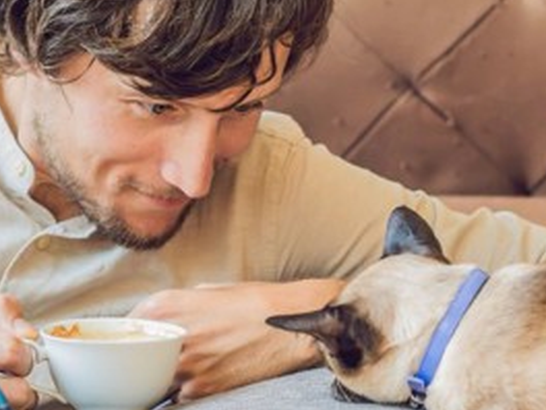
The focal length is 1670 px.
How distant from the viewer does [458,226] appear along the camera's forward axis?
78.8 inches

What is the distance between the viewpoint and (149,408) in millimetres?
1571

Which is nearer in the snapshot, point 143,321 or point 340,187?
point 143,321

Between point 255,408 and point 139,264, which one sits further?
point 139,264

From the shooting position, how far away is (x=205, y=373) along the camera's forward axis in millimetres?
1695

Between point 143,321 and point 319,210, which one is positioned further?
point 319,210

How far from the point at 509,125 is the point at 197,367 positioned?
782 mm

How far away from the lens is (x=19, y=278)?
6.07ft

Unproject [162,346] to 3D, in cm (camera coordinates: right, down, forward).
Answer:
(-10, 13, 150)

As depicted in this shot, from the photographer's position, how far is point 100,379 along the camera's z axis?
4.92ft

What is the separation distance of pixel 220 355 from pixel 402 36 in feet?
2.46

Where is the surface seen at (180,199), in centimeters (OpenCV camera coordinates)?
(-10, -1, 179)

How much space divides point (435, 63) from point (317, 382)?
719 mm

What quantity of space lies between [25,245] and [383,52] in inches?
26.6

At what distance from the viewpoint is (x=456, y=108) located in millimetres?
2305

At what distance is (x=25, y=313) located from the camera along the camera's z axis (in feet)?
6.10

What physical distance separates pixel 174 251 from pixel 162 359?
388 mm

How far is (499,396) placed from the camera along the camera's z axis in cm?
155

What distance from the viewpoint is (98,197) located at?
180cm

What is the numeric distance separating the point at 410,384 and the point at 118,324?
0.94ft

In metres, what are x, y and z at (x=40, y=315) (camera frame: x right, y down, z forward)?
(-0.26, 0.12, 1.86)
